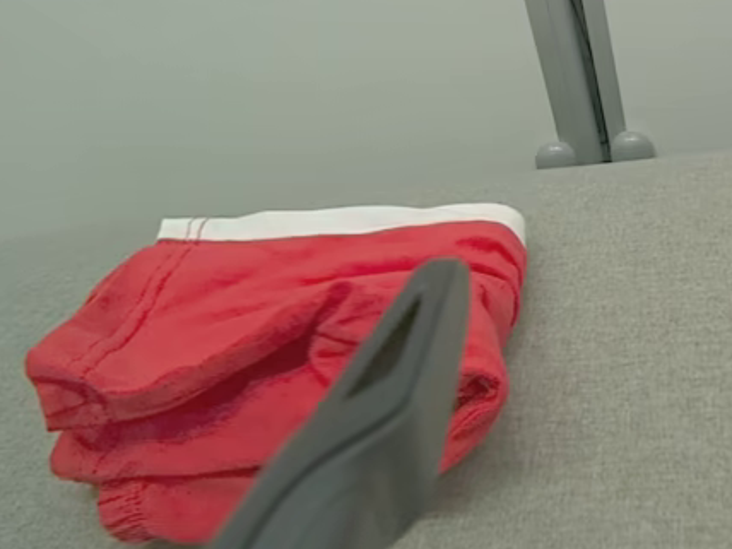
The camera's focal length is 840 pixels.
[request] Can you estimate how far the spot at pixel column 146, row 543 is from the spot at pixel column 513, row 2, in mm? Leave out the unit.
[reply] 534
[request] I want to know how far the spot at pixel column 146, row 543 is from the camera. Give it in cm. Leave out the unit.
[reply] 31.0
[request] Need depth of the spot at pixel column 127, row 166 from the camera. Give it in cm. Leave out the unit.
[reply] 94.4
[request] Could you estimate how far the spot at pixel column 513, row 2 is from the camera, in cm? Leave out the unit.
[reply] 69.8
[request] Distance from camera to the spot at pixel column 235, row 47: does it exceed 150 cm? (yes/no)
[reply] No.
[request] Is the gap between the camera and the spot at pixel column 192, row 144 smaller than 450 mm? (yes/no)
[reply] No.
